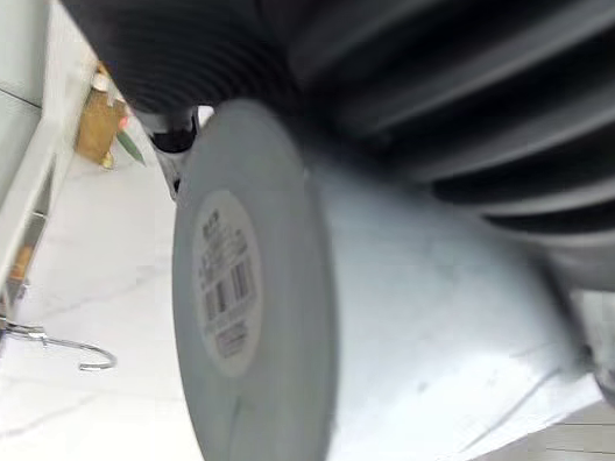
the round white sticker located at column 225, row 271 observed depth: 3.1 inches.
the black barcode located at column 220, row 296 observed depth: 3.2 inches.
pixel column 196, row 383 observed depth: 3.6 inches.
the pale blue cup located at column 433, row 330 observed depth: 2.3 inches.
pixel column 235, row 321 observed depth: 3.0 inches.
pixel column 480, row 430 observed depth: 2.8 inches.
